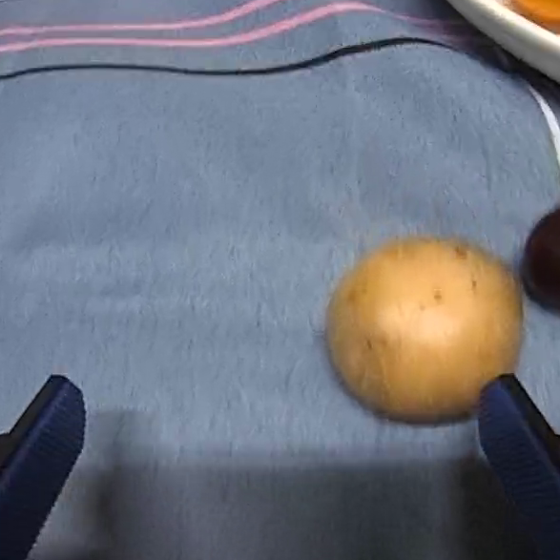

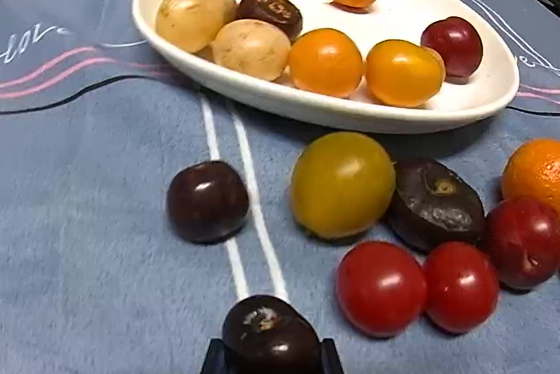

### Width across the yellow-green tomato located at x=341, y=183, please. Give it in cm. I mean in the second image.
4.0

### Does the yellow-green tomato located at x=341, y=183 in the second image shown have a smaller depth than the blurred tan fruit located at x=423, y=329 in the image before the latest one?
No

